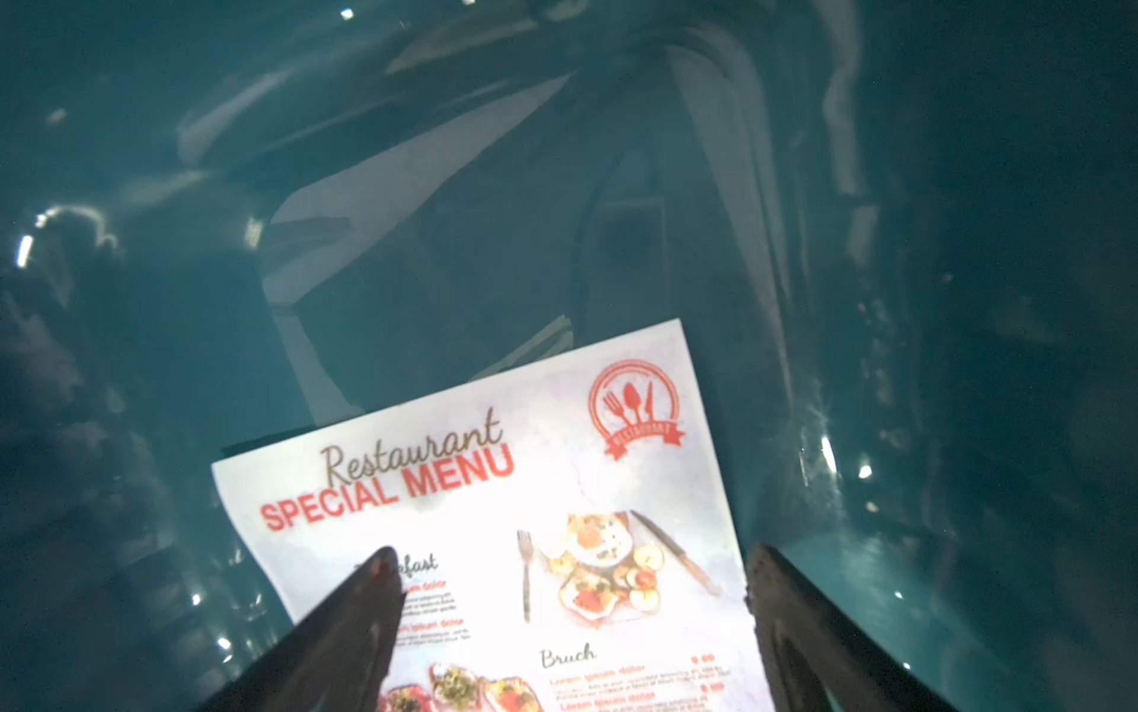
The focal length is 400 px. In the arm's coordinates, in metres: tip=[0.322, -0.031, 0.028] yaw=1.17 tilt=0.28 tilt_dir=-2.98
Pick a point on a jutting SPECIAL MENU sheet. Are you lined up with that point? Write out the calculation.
Jutting SPECIAL MENU sheet: pixel (539, 485)
Going straight down, the gripper lands at: (583, 527)
Offset right in the picture ≈ -0.012 m
Offset up in the picture ≈ 0.011 m
Picture right, in the arm's axes = (cos(yaw), sin(yaw)) = (cos(1.17), sin(1.17)) = (0.390, 0.921)
Picture up, in the arm's axes = (-sin(yaw), cos(yaw)) = (-0.921, 0.390)
Move = offset right * picture right + offset up * picture up = -0.012 * (0.390, 0.921) + 0.011 * (-0.921, 0.390) = (-0.015, -0.007) m
Target = tip + move = (0.322, -0.031) + (-0.015, -0.007) = (0.307, -0.038) m
Distance to move = sqrt((-0.015)^2 + (-0.007)^2) = 0.017 m
Lined up (within 0.02 m)? 0.017 < 0.02, so yes
